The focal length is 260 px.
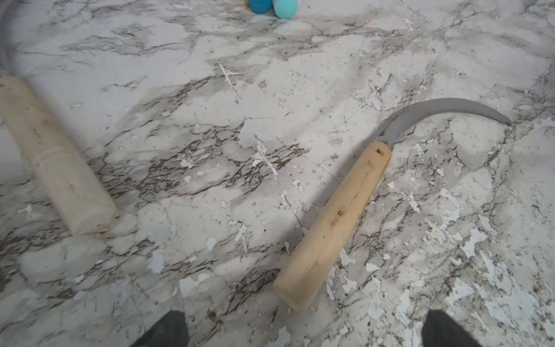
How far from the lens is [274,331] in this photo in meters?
0.14

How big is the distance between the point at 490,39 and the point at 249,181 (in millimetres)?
355

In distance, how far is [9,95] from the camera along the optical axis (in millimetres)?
188

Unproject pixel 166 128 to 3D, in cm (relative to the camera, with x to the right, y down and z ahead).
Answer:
(-8.2, -3.2, 20.4)

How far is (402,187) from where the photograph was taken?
195 millimetres

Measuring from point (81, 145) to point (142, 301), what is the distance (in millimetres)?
110

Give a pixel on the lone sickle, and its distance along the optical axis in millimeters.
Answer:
(335, 219), 154 millimeters

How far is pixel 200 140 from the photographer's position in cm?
20.1

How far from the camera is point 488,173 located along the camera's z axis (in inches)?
8.21

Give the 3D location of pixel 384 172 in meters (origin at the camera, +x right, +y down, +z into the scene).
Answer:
(0.086, 0.000, 0.201)

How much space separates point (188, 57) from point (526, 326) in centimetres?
32.0

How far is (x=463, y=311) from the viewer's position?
156 mm

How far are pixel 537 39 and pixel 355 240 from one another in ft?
1.30

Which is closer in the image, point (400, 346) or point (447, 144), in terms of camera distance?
point (400, 346)

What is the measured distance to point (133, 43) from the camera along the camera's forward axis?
0.797 feet

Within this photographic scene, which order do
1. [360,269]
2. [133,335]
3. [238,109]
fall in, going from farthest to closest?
[238,109]
[360,269]
[133,335]

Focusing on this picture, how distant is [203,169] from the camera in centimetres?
19.0

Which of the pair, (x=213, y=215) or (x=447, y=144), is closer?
(x=213, y=215)
